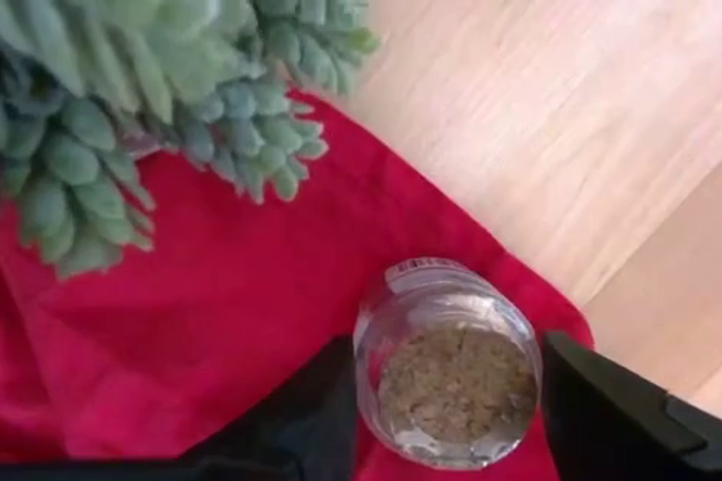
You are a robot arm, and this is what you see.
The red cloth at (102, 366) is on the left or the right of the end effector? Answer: left
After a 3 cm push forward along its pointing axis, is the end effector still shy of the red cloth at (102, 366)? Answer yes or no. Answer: no
